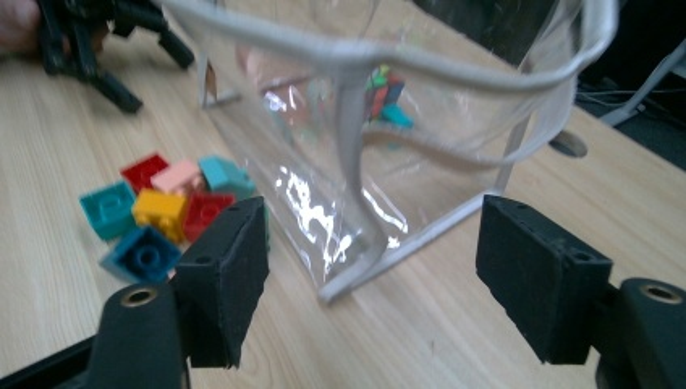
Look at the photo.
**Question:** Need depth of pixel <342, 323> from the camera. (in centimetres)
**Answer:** 23.8 cm

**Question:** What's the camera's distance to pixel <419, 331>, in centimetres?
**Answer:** 24.0 cm

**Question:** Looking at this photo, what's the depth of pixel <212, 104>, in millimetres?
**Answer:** 364 mm

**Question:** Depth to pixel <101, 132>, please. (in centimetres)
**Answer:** 32.1 cm

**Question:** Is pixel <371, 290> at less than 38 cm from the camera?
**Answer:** Yes

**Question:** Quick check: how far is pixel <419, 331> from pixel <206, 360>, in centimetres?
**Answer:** 19.9 cm

